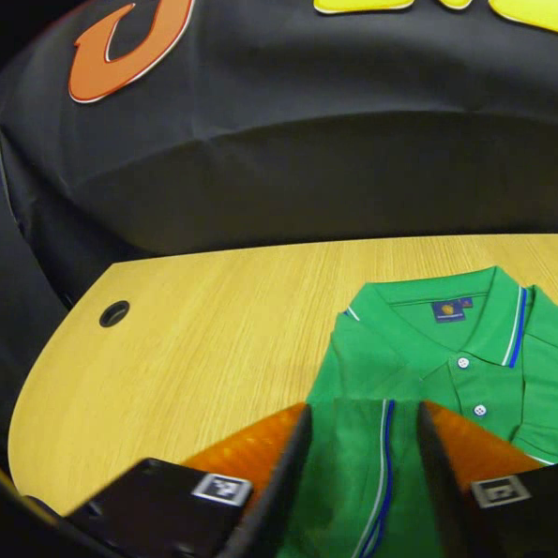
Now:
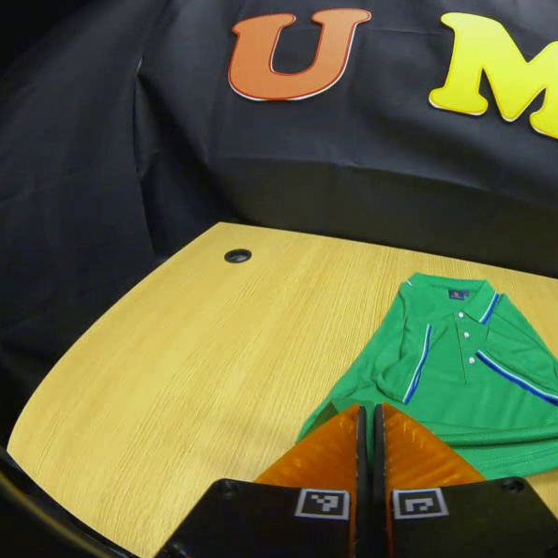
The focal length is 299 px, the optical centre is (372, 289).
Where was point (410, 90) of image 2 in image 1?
[284, 8]
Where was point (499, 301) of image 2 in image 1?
[530, 305]
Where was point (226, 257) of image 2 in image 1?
[102, 319]
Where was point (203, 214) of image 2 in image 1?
[95, 259]
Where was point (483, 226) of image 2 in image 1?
[469, 176]
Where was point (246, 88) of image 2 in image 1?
[85, 92]
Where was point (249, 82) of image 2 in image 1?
[88, 84]
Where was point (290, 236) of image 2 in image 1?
[186, 264]
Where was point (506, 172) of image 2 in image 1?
[481, 78]
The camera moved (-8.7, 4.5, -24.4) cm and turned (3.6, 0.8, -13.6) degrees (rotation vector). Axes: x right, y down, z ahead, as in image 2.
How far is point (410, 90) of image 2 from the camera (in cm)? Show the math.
Match in image 1: (284, 8)
Lens distortion: too large to triangulate
Estimated depth: about 43.6 cm
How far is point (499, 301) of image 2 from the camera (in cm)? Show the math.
Match in image 1: (530, 305)
Lens distortion: too large to triangulate
Estimated depth: about 48.4 cm
